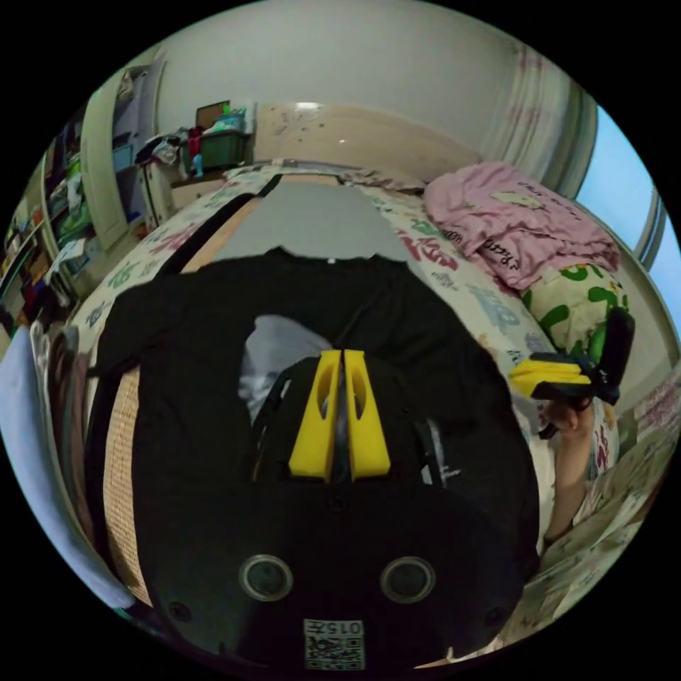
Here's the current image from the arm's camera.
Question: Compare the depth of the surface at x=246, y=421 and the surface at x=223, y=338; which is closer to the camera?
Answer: The surface at x=246, y=421.

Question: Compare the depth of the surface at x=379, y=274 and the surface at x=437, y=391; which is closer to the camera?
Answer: The surface at x=437, y=391.

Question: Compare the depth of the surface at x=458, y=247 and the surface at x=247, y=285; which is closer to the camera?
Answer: The surface at x=247, y=285.

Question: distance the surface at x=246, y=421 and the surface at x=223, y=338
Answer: Approximately 123 millimeters.

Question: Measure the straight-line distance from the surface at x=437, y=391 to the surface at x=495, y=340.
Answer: Approximately 249 millimeters.

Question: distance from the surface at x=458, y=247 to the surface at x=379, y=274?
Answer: Approximately 488 millimeters.

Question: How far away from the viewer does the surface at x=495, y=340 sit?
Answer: Approximately 362 millimeters.

